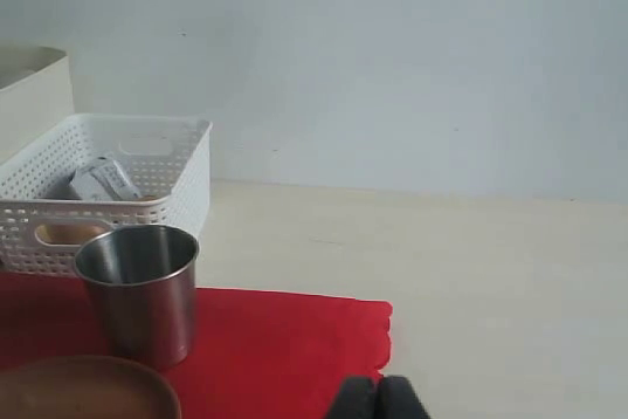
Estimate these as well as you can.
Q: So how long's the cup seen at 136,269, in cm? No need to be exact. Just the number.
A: 9
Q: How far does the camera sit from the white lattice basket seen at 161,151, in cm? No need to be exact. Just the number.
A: 63
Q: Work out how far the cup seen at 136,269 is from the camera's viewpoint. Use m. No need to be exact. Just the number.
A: 0.42
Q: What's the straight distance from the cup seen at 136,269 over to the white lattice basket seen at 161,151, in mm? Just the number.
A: 249
